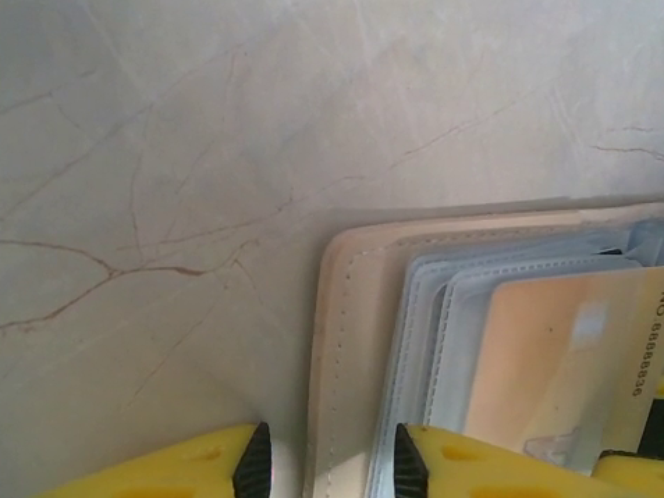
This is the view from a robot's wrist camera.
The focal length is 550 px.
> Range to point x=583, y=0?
9.4 centimetres
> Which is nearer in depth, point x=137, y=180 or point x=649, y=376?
point x=137, y=180
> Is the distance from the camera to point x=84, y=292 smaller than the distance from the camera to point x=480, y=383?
yes
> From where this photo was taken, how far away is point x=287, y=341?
8.7 centimetres
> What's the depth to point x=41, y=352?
6.8 centimetres
